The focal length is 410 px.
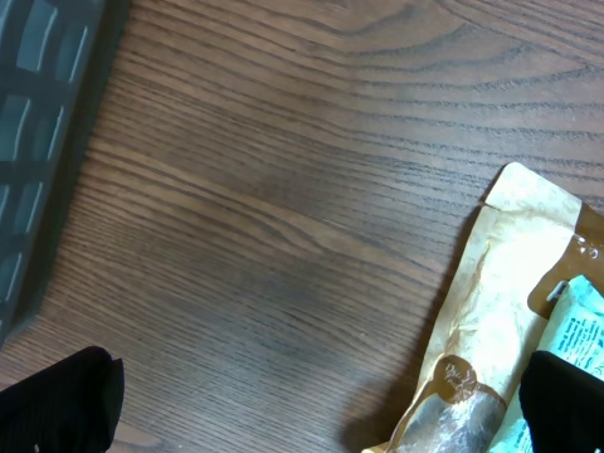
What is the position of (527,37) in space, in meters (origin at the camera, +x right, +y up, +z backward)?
(0.117, 0.098, -0.207)

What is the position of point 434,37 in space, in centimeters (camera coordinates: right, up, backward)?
(7.0, 10.0, -21.2)

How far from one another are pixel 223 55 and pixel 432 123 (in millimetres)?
120

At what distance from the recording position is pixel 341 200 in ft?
0.747

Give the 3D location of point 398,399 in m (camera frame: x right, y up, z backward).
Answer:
(0.056, -0.101, -0.237)

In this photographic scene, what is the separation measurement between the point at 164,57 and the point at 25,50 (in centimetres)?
8.5

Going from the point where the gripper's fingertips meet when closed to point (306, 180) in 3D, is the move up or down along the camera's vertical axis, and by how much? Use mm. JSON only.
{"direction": "up", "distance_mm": 60}

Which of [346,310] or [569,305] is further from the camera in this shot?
[346,310]

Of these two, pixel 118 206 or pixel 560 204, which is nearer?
pixel 560 204

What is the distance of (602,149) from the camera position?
0.683 feet

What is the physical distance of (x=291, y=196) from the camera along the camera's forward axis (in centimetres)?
23.1

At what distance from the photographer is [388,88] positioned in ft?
0.715

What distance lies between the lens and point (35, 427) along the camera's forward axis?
70 mm

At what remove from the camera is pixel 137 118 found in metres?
0.237

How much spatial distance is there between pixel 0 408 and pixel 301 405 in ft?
0.665

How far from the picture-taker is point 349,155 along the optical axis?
0.736ft

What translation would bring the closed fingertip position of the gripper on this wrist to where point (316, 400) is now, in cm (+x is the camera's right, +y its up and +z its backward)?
(0.7, -7.0, -14.8)

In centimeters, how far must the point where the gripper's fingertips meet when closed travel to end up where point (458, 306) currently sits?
13.7

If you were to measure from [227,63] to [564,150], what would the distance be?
0.614ft

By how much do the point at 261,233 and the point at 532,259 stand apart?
14.4 centimetres

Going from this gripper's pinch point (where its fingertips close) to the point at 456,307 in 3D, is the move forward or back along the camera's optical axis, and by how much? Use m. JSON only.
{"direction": "forward", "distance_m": 0.114}

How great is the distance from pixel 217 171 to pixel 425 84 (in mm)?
124

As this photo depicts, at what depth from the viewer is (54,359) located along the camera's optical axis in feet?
0.861

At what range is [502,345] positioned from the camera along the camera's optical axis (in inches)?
7.85

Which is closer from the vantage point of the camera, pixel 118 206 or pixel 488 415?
pixel 488 415
